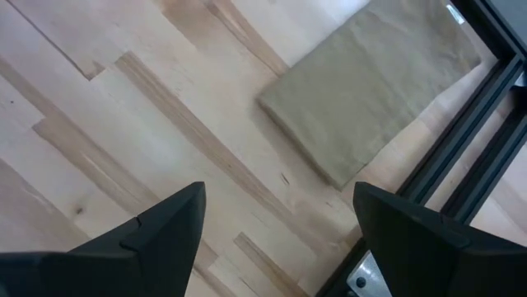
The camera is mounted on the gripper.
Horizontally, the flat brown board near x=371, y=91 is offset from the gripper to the right.
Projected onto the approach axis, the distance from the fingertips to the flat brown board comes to 18.5 cm.
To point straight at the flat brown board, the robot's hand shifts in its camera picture up.
